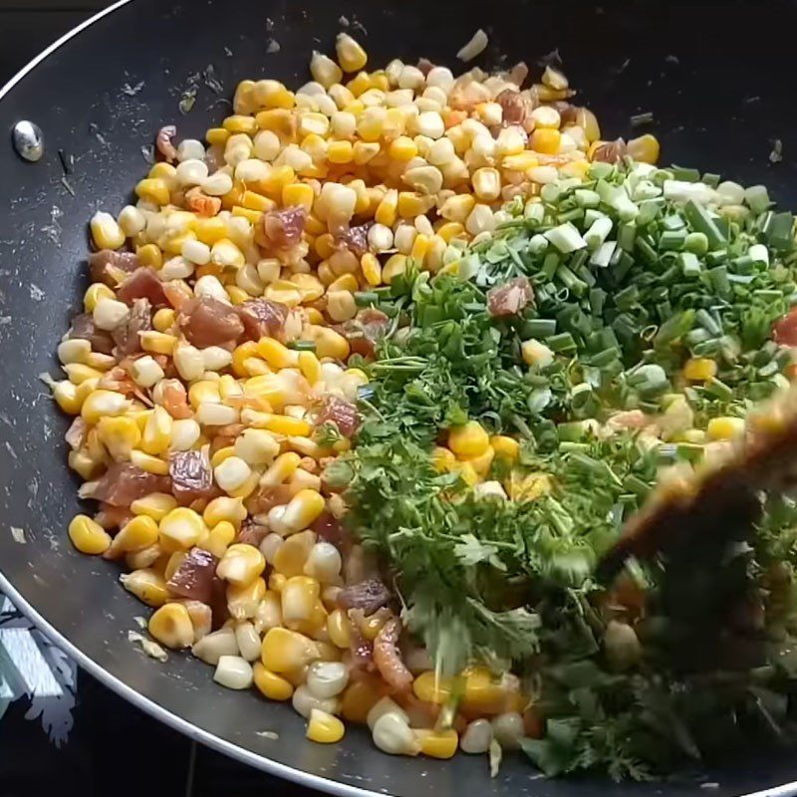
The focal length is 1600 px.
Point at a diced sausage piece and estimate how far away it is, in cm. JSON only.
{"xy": [128, 484], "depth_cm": 34.1}
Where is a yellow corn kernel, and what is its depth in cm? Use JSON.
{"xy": [286, 651], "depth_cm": 32.2}
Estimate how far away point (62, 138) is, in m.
0.376
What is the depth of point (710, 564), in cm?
28.9
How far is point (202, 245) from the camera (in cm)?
37.6
